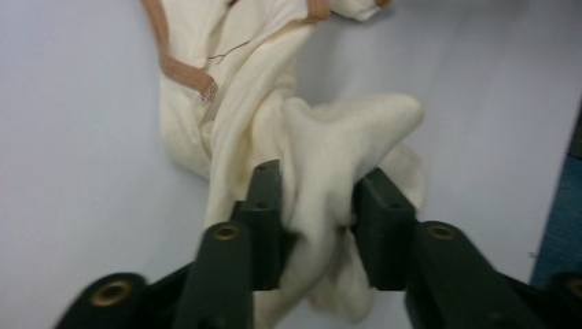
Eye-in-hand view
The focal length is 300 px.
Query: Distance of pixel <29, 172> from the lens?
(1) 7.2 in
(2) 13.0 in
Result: 1
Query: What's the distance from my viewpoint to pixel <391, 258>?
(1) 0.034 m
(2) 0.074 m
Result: 2
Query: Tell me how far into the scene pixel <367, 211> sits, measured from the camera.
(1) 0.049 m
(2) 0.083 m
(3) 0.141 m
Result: 2
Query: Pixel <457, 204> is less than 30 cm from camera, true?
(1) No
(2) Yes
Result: 2
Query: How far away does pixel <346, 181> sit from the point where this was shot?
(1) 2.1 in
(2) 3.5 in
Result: 2
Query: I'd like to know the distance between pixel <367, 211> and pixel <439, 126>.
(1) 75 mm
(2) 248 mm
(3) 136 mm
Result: 3
